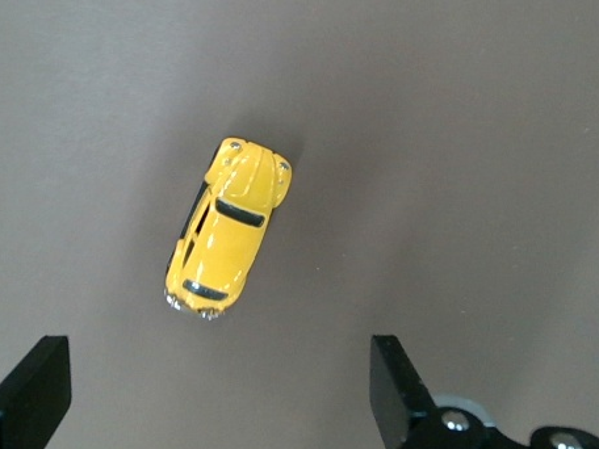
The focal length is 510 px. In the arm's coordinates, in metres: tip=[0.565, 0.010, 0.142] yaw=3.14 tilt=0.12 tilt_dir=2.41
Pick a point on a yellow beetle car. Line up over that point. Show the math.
Yellow beetle car: at (244, 187)
Going straight down, the gripper lands at: (215, 227)
Error right in the picture ~ 0.017 m
Error up in the picture ~ 0.021 m
Picture right, in the arm's axes = (cos(yaw), sin(yaw)) = (cos(3.14), sin(3.14)) = (-1.000, 0.002)
Picture up, in the arm's axes = (-sin(yaw), cos(yaw)) = (-0.002, -1.000)
Move = error right * picture right + error up * picture up = 0.017 * (-1.000, 0.002) + 0.021 * (-0.002, -1.000) = (-0.017, -0.021) m
Goal = tip + move = (0.565, 0.010) + (-0.017, -0.021) = (0.548, -0.011) m
Length of the move = sqrt((-0.017)**2 + (-0.021)**2) = 0.027 m
Lined up before moving (within 0.02 m)? 0.027 >= 0.02, so no
